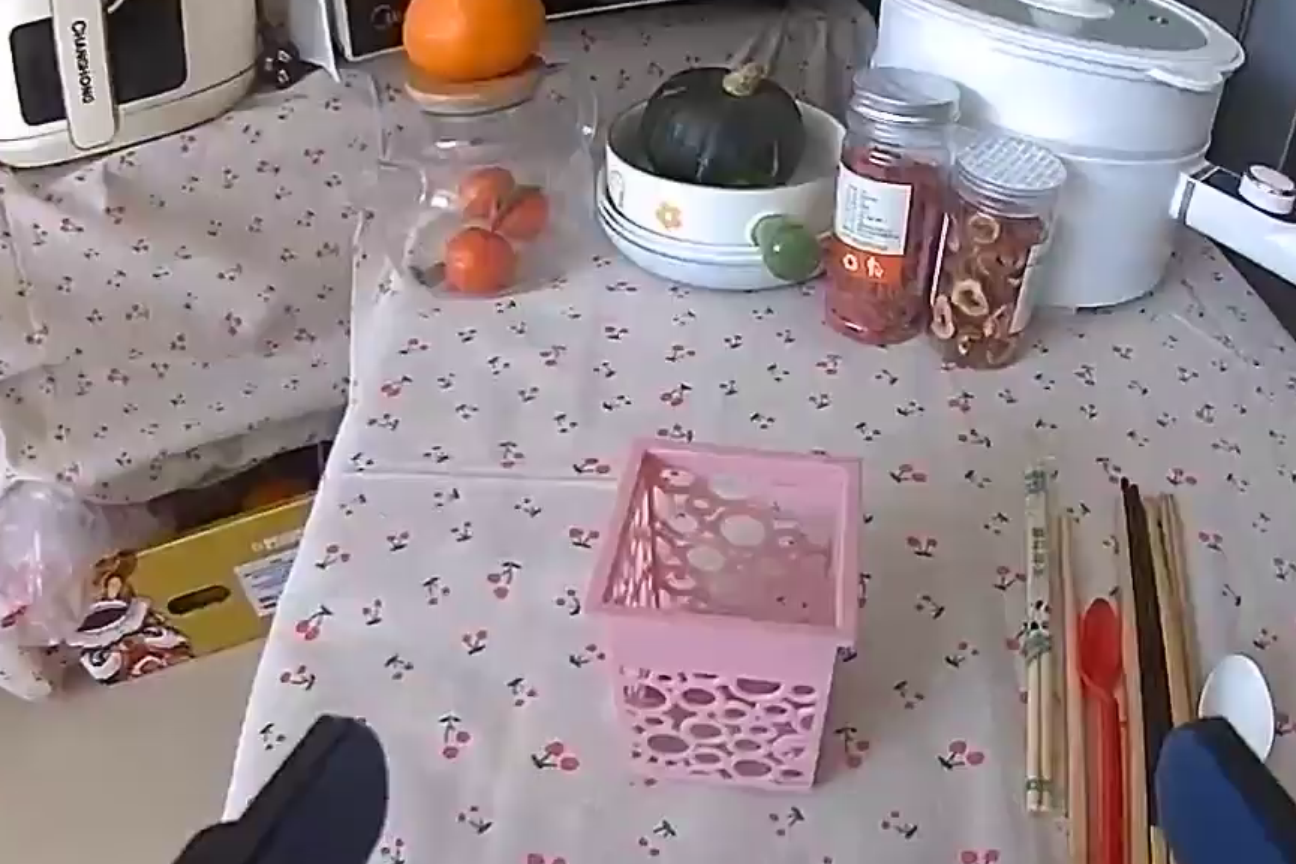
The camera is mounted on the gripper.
Does the squash at [713, 128] stretch wider than 6.6 inches?
No.
How far is the white pot at [1079, 60] from the red spoon at [1095, 635] in inches?
11.2
Order the white spoon at [1229, 676] and the squash at [713, 128] by distance to the camera: which is closest?
white spoon
At what distance from the camera does the pink holder appear in inches?
10.3
From this vantage point, how far off is the white pot at [1079, 60] in inches?
16.6
Depth of the red spoon at [1095, 635] from the viewer in inches?
14.2
